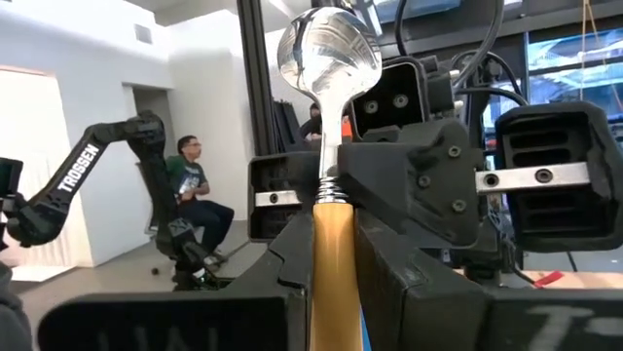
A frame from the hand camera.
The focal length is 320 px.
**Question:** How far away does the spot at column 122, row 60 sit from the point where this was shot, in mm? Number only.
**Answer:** 3663

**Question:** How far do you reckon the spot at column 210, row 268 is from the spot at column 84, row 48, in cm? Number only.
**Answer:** 375.5

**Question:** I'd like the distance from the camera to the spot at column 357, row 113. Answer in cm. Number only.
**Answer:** 18.5

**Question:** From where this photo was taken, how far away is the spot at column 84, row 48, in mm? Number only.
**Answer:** 3366

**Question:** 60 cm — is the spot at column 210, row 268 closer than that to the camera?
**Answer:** no

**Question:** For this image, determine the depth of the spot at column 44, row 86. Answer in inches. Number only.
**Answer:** 126.0

